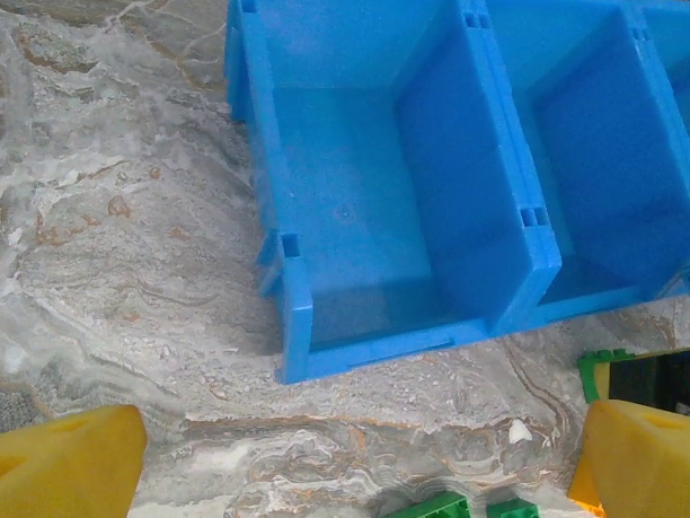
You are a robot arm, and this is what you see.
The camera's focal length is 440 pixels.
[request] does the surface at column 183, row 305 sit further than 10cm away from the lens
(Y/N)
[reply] Y.
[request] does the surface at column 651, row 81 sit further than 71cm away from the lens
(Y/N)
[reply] N.
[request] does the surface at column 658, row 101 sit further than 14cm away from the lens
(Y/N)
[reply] Y.
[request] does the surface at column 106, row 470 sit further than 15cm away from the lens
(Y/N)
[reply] N.
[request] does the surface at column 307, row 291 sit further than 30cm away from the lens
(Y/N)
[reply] N.
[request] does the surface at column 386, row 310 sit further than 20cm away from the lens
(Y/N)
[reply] Y.
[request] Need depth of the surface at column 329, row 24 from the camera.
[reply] Approx. 29.9cm.
